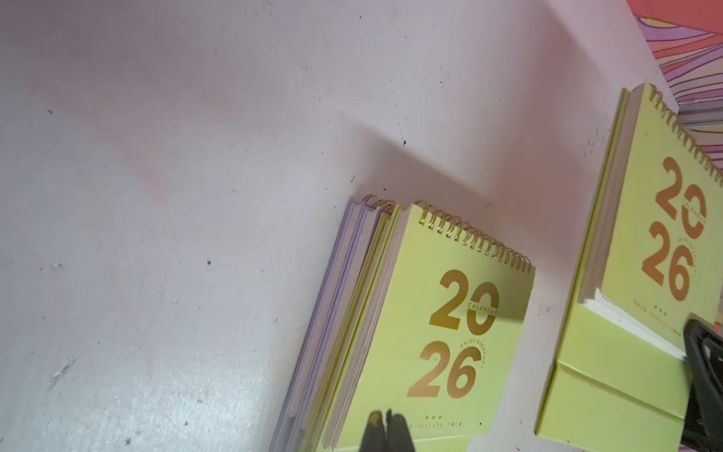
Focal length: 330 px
Input: What distance separates the spot at (270, 420) from the camera?
Output: 21.0 cm or so.
Input: which one closer to camera, the gold digits @ (466, 381) or the spot at (85, 212)?
Output: The spot at (85, 212) is closer.
Input: I wonder if the spot at (442, 433) is further away from the camera than the spot at (103, 320).
Output: Yes
Input: I need to know which of the spot at (440, 340) and the spot at (97, 247) is farther from the camera.
Output: The spot at (440, 340), it's more distant.
Input: What's the straight distance from the spot at (254, 231) over to the spot at (442, 433)?
Output: Just about 18.4 cm.
Input: Can you tell how far the spot at (254, 231) is from the camera?
Output: Looks like 19.3 cm.
Input: If you measured straight from the gold digits @ (466, 381) to the spot at (440, 340) with a ruler, what would you get?
Output: Estimated: 5.0 cm.
Input: How far is the spot at (270, 420) from the spot at (97, 247)?
Output: It comes to 13.4 cm.
